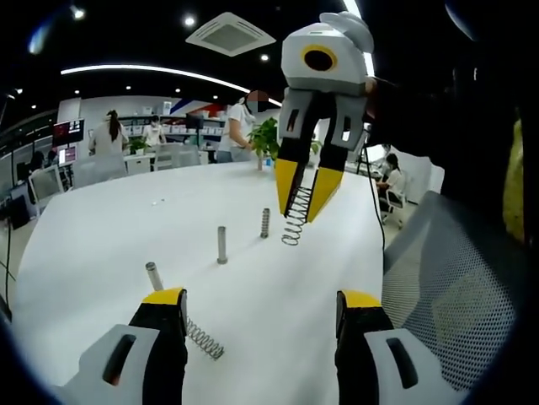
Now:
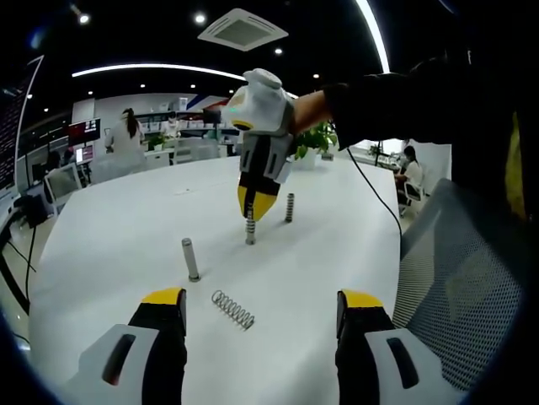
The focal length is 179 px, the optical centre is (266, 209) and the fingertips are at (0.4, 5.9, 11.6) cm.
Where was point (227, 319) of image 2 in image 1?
[196, 349]
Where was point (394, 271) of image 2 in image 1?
[378, 286]
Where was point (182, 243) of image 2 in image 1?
[146, 267]
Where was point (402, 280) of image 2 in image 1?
[385, 298]
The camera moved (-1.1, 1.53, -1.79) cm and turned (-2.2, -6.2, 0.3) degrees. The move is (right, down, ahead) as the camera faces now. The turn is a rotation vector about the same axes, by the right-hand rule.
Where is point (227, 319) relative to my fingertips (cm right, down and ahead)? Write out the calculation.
Same point in image 1: (196, 349)
Lens distortion: too large to triangulate
Depth by eye ≈ 15.5 cm
Right of the camera ≈ -3.9 cm
Down from the camera ≈ 11.3 cm
Offset = (right, down, depth) - fingertips = (-3.9, 11.3, 15.5) - (0.4, 5.9, 11.6) = (-4.3, 5.4, 3.9) cm
Would closing now pinch that exact spot? no
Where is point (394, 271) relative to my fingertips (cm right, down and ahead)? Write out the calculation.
Same point in image 1: (378, 286)
Lens distortion: too large to triangulate
Depth by eye ≈ 21.9 cm
Right of the camera ≈ 20.5 cm
Down from the camera ≈ 9.9 cm
Offset = (right, down, depth) - fingertips = (20.5, 9.9, 21.9) - (0.4, 5.9, 11.6) = (20.1, 4.0, 10.3) cm
Would closing now pinch that exact spot? no
